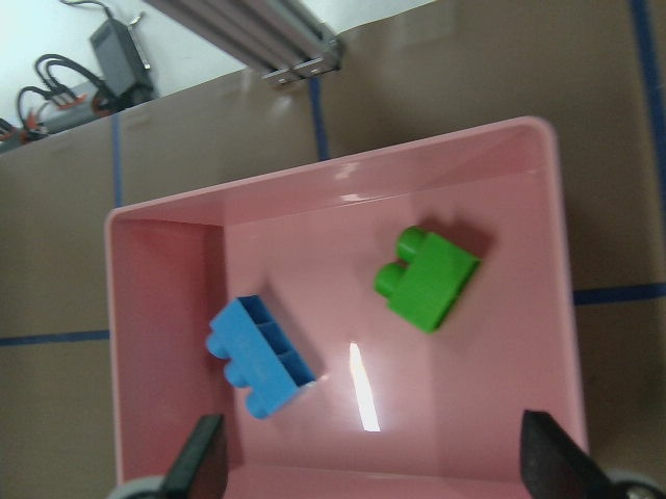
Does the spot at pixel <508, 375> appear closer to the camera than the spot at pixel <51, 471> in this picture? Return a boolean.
true
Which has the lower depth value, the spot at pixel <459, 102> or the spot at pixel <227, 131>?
spot at pixel <459, 102>
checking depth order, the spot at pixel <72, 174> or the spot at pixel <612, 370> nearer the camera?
spot at pixel <612, 370>
